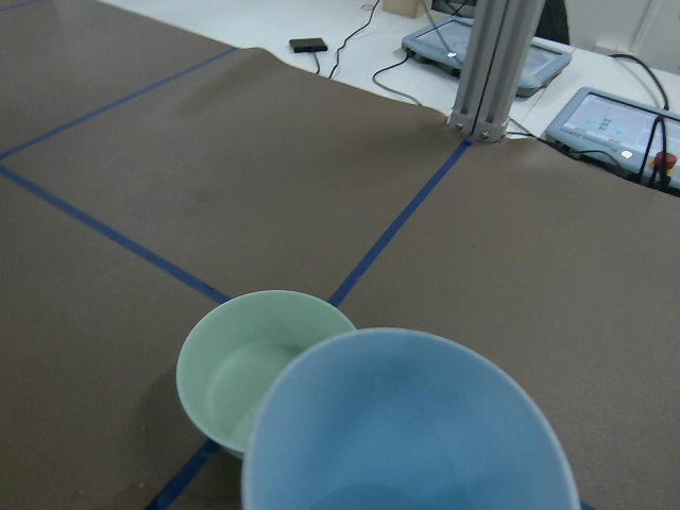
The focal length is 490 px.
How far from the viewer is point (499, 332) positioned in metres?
0.407

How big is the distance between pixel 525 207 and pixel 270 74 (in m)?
0.442

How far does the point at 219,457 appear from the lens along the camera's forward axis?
31.8 cm

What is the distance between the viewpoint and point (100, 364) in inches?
14.32

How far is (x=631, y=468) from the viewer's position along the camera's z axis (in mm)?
326

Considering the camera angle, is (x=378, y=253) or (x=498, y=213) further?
(x=498, y=213)

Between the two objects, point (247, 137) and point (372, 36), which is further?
point (372, 36)

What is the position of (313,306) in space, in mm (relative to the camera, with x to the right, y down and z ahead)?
(-19, 38, 353)

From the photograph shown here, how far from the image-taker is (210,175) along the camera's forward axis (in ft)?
1.804

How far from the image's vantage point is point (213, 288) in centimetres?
42.7

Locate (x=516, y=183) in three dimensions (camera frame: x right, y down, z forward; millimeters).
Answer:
(205, -81, 569)

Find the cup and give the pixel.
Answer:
(409,425)

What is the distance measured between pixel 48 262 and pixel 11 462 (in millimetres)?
189

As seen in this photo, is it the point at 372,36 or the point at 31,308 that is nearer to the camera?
the point at 31,308

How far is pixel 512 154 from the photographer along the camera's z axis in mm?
615

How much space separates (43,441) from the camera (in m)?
0.318

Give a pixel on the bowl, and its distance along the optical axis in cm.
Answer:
(255, 368), 36.1 cm

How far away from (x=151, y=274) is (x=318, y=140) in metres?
0.281

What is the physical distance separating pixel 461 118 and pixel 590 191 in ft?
0.591
